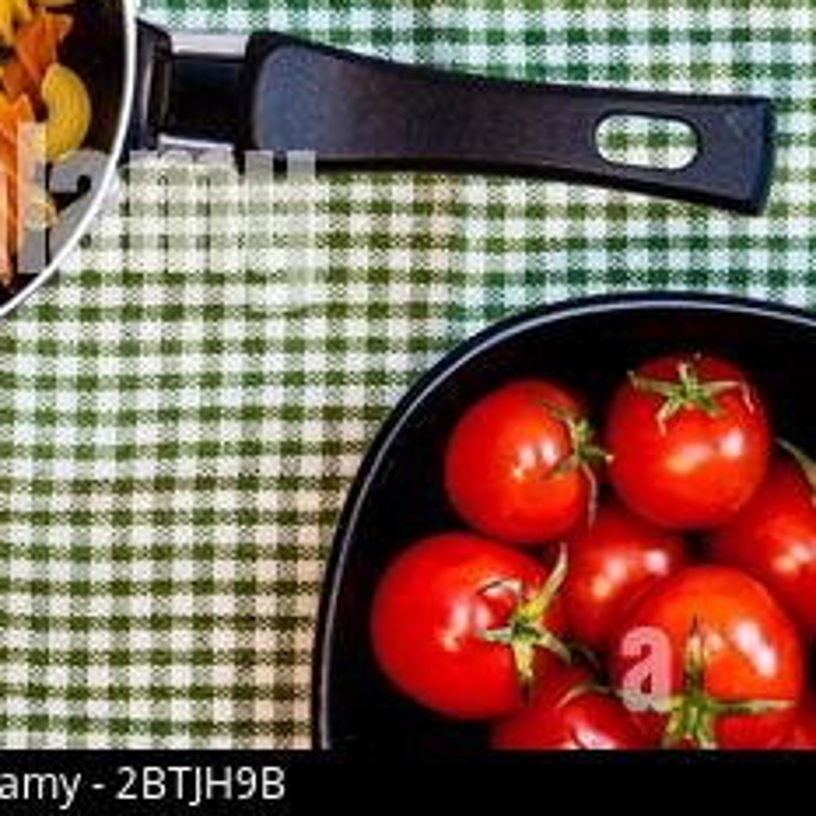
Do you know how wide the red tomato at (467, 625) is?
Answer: 4.6 cm
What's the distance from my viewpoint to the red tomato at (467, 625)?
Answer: 85.5 cm
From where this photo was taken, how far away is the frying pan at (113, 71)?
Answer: 89.6 cm
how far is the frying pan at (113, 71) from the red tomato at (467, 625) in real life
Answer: 15.9 cm
